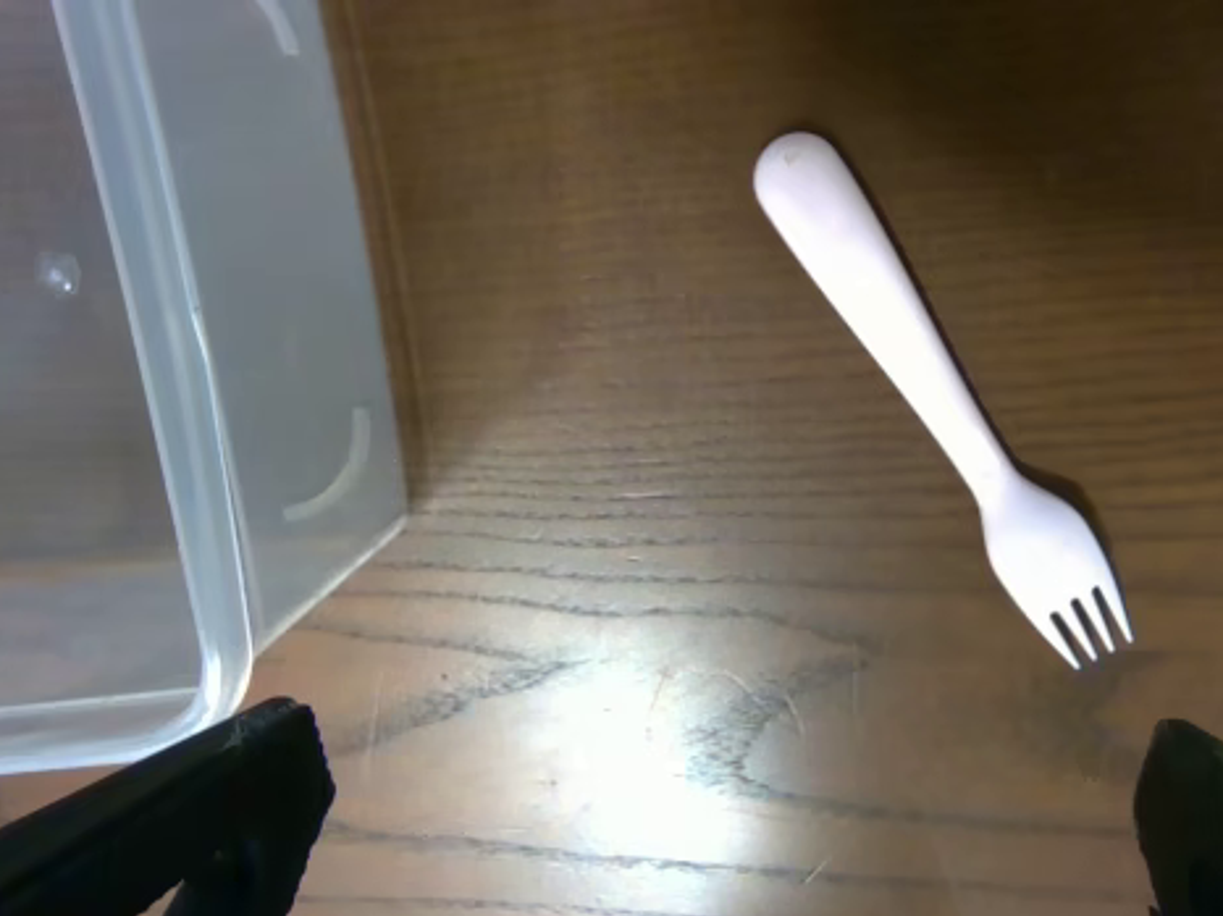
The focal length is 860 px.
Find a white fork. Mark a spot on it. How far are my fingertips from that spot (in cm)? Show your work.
Where the fingertips would meet: at (717, 782), depth ≈ 9.5 cm
White fork: at (1051, 565), depth ≈ 21.9 cm
Ahead = object depth − fingertip depth = 21.9 − 9.5 = 12.4 cm
Right of the fingertips ≈ 8.6 cm
Down from the fingertips ≈ -1.0 cm
Straight-line distance = √(ahead² + right² + down²) = √(12.4² + 8.6² + (-1.0)²) = 15.1 cm
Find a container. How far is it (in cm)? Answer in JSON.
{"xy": [145, 494], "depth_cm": 24.0}
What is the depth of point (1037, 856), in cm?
24.5
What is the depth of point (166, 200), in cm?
22.3
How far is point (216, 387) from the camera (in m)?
0.232
